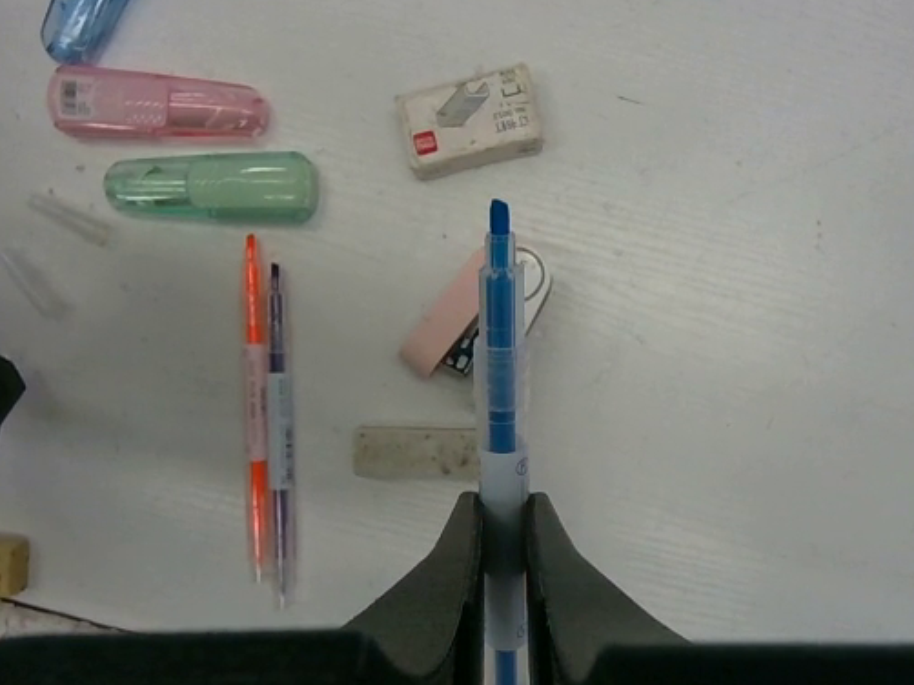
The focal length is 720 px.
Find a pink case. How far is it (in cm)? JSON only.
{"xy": [93, 102], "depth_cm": 28.1}
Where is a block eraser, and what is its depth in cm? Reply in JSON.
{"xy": [477, 121], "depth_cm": 27.8}
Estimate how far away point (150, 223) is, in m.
0.297
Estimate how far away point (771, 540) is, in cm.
30.4
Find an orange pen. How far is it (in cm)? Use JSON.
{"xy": [255, 312], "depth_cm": 29.5}
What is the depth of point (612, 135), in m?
0.294
